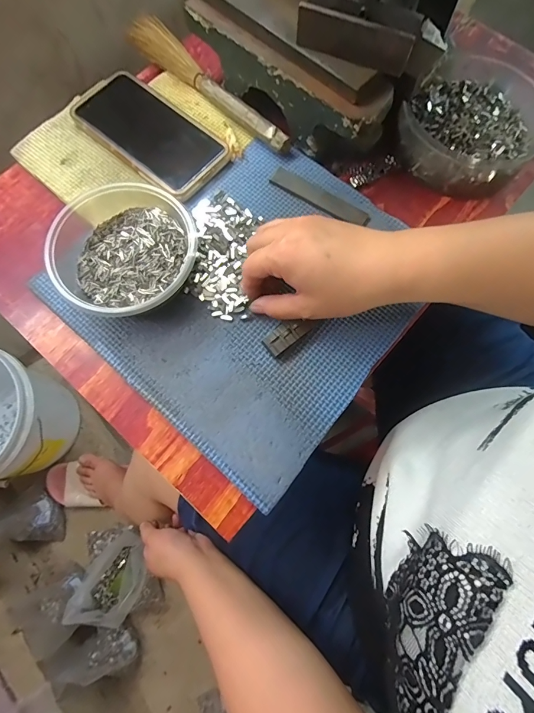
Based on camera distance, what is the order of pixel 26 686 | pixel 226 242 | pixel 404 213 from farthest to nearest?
pixel 26 686 → pixel 404 213 → pixel 226 242

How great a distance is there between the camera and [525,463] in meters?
0.197

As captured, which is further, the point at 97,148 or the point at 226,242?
the point at 97,148

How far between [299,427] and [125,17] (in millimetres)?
569

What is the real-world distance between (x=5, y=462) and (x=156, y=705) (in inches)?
23.76

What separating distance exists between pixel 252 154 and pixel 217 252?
0.121 m

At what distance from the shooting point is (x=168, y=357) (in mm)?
312

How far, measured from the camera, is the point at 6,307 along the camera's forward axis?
1.088 feet

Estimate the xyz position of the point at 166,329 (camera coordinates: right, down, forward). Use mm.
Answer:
(-86, -23, 319)

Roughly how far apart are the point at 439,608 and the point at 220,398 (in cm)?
19.3

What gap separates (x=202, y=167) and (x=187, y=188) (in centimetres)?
3.0

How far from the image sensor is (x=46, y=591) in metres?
0.808

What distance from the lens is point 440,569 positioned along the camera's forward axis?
0.191 metres

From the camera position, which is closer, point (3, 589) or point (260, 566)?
point (260, 566)

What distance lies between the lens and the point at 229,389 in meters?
0.304

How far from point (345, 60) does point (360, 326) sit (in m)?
0.216

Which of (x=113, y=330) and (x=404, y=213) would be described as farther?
(x=404, y=213)

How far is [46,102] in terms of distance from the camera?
1.661ft

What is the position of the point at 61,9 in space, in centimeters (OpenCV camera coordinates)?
(-24.9, -41.9, 44.9)

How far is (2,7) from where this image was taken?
42.6cm

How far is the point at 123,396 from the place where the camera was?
0.313 metres

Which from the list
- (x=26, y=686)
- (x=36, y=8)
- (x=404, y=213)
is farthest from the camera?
(x=26, y=686)

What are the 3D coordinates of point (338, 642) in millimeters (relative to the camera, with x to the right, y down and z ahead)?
(70, 282, 366)
